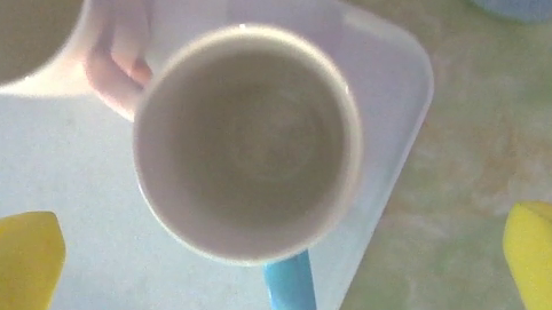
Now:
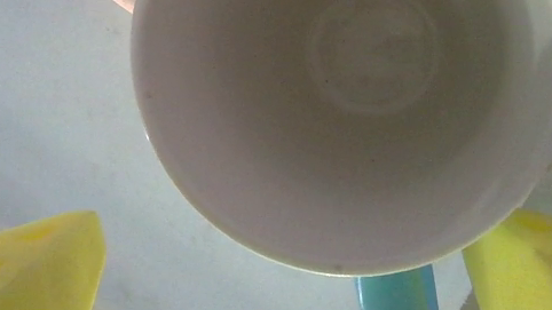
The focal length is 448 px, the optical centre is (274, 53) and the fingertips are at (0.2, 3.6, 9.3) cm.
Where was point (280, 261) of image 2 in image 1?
[219, 258]
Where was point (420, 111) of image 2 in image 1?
[304, 177]
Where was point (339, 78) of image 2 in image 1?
[249, 155]
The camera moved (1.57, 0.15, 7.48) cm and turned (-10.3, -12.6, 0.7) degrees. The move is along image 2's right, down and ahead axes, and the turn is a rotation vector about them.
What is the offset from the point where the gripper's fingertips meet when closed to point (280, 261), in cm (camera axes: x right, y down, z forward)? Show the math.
Match in image 1: (219, 258)
Lens distortion: small
Without the rotation = (219, 258) rotated by (10.3, 12.6, -0.7) degrees = (320, 167)
Shift in y = 167 - 261 = -94 px
Pixels from centre = 167 - 53 = 114 px
Depth = (focal length · move down - pixels from centre · move ahead) / shift = (448 · 0.15 - 114 · 7.48) / (-94) = (67.2 - 852.72) / (-94) = -785.52 / (-94) = 8.4 cm
Right of the camera = (x - centre x) · depth / focal length = (280 - 274) · 8.4 / 448 = 0.1 cm
Down from the camera = (y - centre y) · depth / focal length = (261 - 53) · 8.4 / 448 = 3.9 cm
Offset = (right, down, depth) - fingertips = (0.1, 3.9, 8.4) - (0.2, 3.6, 9.3) = (-0.1, 0.3, -0.9) cm
Would the fingertips close on that exact spot? yes
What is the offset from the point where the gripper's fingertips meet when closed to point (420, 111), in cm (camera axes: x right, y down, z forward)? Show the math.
Match in image 1: (304, 177)
Lens distortion: small, but the point shifts too little to triangulate reliably
Depth by eye ≈ 15.5 cm
Right of the camera = (x - centre x) · depth / focal length = (420 - 274) · 15.5 / 448 = 5.1 cm
Down from the camera = (y - centre y) · depth / focal length = (111 - 53) · 15.5 / 448 = 2.0 cm
Offset = (right, down, depth) - fingertips = (5.1, 2.0, 15.5) - (0.2, 3.6, 9.3) = (4.9, -1.6, 6.2) cm
Would the fingertips close on that exact spot? no
